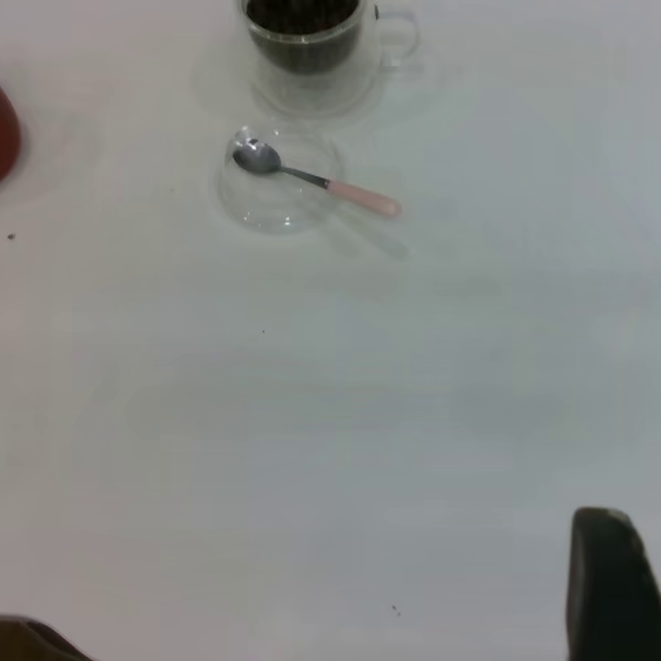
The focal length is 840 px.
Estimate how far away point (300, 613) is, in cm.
44.6
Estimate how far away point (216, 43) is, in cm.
64.5
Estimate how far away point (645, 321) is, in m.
0.53
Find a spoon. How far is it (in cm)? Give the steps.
Position in the image: (254, 154)
Edges: (236, 148), (392, 217)
Span in the image = √((392 - 236)² + (217 - 148)²) = 171 px
Actual span ≈ 12.2 cm
Distance = focal length × actual span / span in the image = 840 × 12.2 / 171 = 59.9 cm
